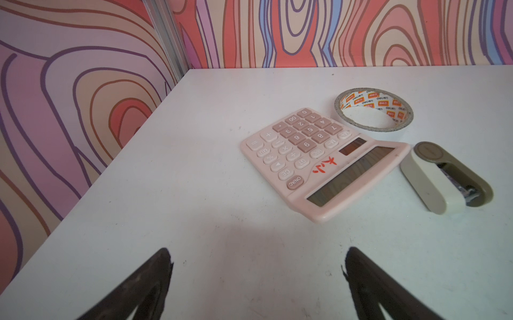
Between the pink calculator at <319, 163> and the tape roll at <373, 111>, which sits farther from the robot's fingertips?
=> the tape roll
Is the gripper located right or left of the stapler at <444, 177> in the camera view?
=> left
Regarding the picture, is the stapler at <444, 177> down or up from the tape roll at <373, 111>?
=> down
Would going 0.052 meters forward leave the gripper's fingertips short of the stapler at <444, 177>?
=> yes
